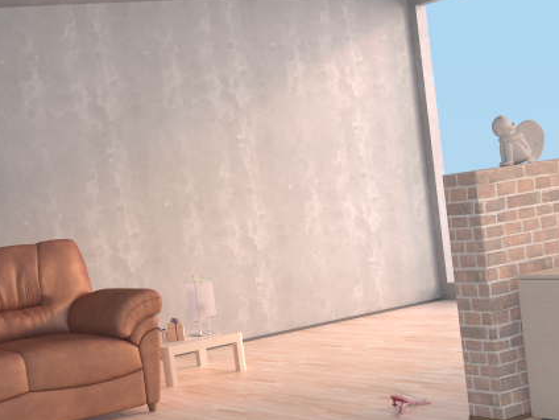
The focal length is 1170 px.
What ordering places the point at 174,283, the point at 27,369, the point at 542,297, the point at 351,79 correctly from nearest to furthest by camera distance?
the point at 542,297 < the point at 27,369 < the point at 174,283 < the point at 351,79

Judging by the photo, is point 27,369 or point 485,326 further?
point 27,369

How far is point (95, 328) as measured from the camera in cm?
624

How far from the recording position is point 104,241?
791 centimetres

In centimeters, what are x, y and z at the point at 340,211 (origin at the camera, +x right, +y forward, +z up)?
(47, 901, -2)

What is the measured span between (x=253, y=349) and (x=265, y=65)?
213cm

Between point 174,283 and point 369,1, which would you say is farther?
point 369,1

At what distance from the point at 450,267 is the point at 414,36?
6.06 feet

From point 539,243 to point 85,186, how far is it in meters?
3.72

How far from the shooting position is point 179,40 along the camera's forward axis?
832 cm

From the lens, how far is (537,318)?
4.81m

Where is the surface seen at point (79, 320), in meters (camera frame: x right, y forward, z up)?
(-1.11, 6.42, -0.61)

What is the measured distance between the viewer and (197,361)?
7.59m

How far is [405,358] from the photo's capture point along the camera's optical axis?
6863 mm

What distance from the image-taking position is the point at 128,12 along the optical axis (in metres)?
8.10

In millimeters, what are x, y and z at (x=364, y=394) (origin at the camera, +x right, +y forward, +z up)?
(431, 5919, -934)

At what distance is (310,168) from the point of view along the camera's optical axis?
29.1 ft

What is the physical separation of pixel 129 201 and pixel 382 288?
2.28 meters

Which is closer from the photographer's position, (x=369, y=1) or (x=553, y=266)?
(x=553, y=266)

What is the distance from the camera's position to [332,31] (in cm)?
905

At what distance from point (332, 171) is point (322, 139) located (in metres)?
0.25

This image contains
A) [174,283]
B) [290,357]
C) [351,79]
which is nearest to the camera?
[290,357]

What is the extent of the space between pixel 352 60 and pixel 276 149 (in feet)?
3.30
